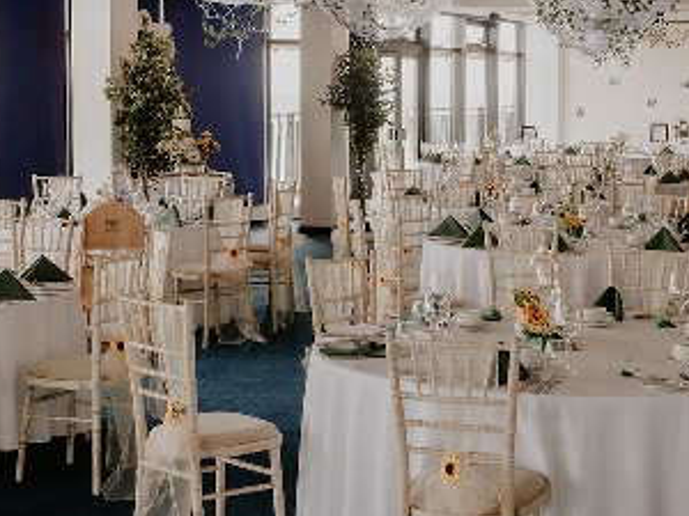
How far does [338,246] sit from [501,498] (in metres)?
7.47

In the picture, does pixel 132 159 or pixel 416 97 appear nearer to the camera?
pixel 132 159

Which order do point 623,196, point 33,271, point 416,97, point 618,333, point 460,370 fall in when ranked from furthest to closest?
point 416,97
point 623,196
point 33,271
point 618,333
point 460,370

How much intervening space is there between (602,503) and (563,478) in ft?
0.50

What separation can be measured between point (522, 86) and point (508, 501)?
952 inches

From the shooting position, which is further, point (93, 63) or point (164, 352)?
point (93, 63)

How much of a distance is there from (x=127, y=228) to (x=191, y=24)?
9141 millimetres

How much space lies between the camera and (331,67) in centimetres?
1840

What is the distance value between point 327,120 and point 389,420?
13.4m

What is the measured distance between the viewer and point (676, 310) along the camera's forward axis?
670cm

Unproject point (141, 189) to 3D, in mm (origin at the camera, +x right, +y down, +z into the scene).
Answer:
(-1863, -632, 13267)

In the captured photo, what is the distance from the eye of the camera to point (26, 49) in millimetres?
15919

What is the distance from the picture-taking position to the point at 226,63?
18797mm

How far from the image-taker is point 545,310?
5878 millimetres

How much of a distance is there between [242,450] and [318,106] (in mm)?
13024

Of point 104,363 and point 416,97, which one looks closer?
point 104,363

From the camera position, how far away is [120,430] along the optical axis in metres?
6.77

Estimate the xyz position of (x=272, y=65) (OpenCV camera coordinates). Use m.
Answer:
(-1.00, -2.65, 20.00)

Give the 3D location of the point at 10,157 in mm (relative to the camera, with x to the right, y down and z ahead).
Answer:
(-3654, -1106, 15757)

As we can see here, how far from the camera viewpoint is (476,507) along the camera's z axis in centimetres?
464

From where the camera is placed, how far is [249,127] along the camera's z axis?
756 inches

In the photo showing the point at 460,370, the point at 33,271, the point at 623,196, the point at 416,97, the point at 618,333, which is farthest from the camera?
the point at 416,97

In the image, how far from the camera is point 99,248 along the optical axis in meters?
9.61
